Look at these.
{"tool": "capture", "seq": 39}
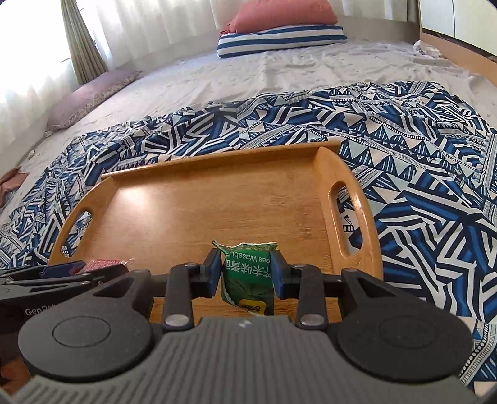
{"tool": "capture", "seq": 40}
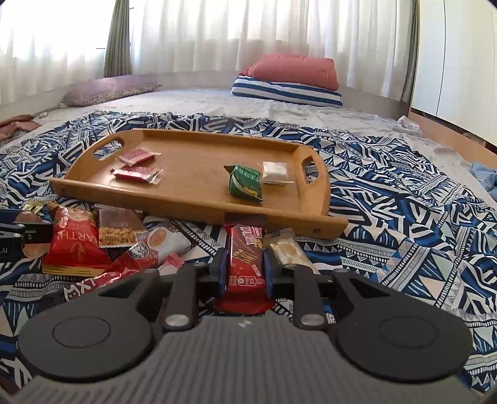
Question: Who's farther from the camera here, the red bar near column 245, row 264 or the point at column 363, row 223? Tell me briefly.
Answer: I think the point at column 363, row 223.

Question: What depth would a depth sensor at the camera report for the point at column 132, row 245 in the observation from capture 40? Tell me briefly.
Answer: 177 millimeters.

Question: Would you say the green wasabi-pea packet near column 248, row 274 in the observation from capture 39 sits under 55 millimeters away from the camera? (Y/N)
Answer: N.

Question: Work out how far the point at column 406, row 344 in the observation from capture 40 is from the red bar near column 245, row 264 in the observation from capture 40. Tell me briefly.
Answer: Approximately 103 millimeters.

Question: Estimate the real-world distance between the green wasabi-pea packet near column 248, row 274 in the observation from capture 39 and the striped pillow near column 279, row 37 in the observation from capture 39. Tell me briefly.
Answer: I get 1132 millimeters.

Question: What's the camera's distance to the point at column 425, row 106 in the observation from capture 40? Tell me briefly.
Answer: Estimated at 1059 millimeters.

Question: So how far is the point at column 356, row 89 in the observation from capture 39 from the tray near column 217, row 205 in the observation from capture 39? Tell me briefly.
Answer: My estimate is 414 millimeters.

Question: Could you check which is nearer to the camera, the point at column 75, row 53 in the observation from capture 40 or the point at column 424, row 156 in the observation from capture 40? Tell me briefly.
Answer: Closer: the point at column 424, row 156 in the observation from capture 40

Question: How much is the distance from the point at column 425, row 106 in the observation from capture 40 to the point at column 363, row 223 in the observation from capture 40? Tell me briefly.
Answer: My estimate is 1427 millimeters.

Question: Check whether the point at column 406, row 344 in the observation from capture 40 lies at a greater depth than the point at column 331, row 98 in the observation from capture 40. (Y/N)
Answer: N.

